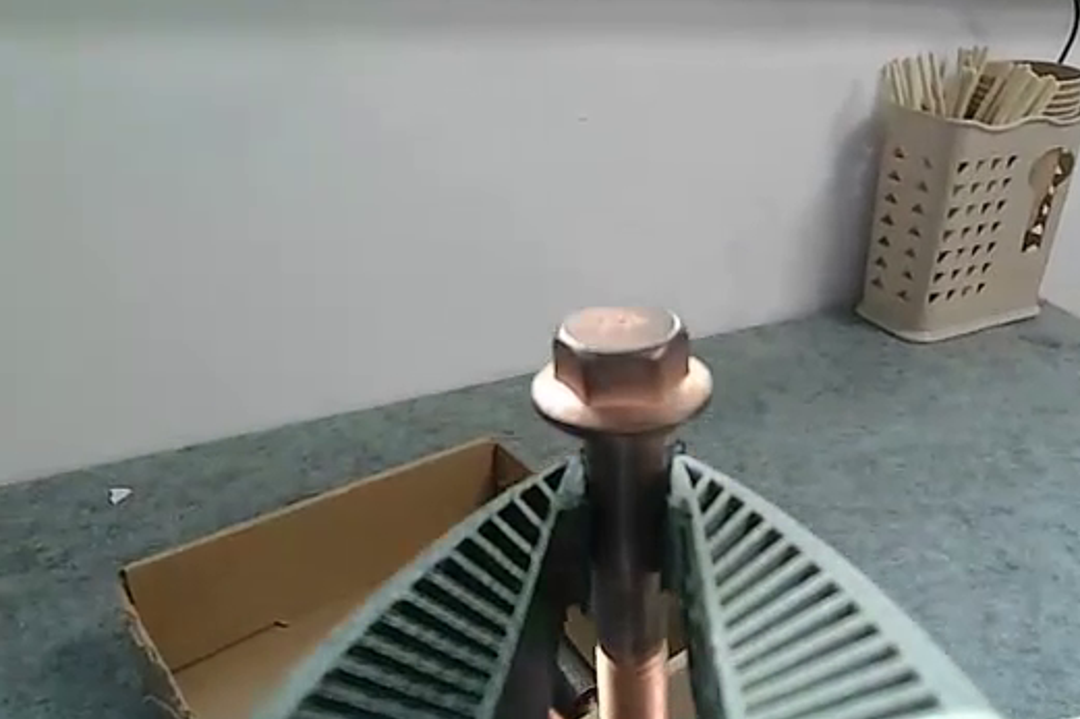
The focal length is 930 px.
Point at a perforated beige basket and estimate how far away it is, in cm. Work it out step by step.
Position in the image: (971, 195)
Endpoints: (958, 333), (984, 128)
Apparent size = √((984 - 958)² + (333 - 128)²) = 207 px
Physical size ≈ 15.2 cm
Depth = focal length · physical size / apparent size = 930 · 15.2 / 207 = 68.3 cm
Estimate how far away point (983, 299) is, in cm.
69.1
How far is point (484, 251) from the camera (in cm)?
53.4
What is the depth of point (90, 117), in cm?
40.4
